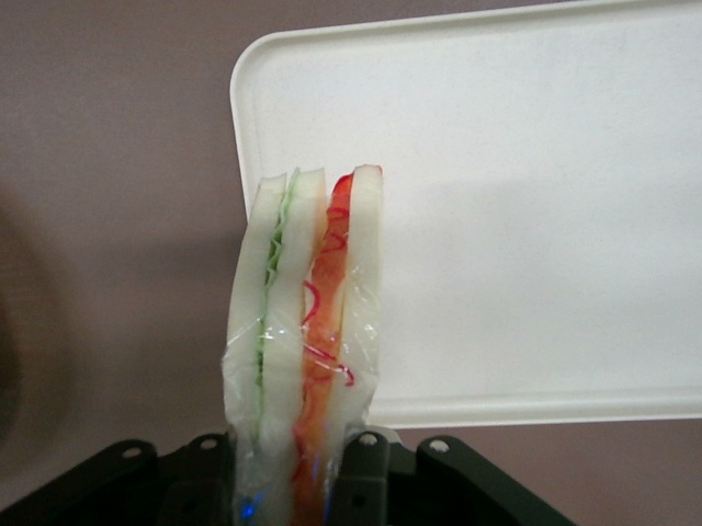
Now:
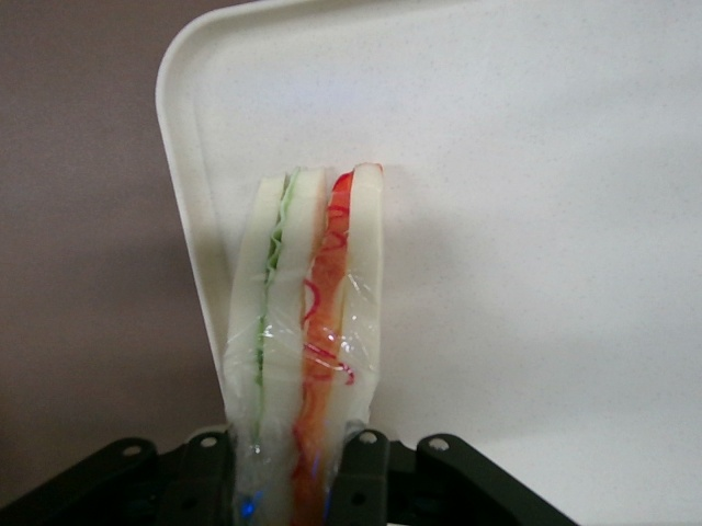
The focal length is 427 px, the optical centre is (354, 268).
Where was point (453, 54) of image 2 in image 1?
[425, 71]
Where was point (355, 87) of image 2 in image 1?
[362, 88]
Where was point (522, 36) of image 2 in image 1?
[468, 63]
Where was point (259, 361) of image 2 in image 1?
moved
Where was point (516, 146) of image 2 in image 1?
[462, 133]
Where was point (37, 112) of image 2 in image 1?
[140, 91]
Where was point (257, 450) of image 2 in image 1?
moved
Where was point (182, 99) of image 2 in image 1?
[245, 88]
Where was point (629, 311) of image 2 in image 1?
[529, 244]
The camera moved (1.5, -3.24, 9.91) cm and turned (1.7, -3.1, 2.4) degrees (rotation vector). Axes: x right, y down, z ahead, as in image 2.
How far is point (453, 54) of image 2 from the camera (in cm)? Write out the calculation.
In image 1: (425, 71)
Lens distortion: small
With the camera's turn undone = (425, 71) rotated by (-1.7, 3.1, -2.4) degrees = (440, 81)
Shift in y = 81 - 54 = 27 px
Pixels from centre = 81 - 268 = -187 px
Depth = (focal length * move down - pixels from centre * move ahead) / shift = (427 * (-3.24) - (-187) * 9.91) / 27 = (-1383.48 - (-1853.17)) / 27 = 469.69 / 27 = 17.4 cm
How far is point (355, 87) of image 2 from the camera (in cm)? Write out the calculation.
In image 1: (362, 88)
Lens distortion: small
With the camera's turn undone = (362, 88) rotated by (-1.7, 3.1, -2.4) degrees = (378, 102)
Shift in x = 378 - 355 = 23 px
Pixels from centre = 378 - 354 = 24 px
Depth = (focal length * move right - pixels from centre * move ahead) / shift = (427 * 1.5 - 24 * 9.91) / 23 = (640.5 - 237.84) / 23 = 402.66 / 23 = 17.5 cm
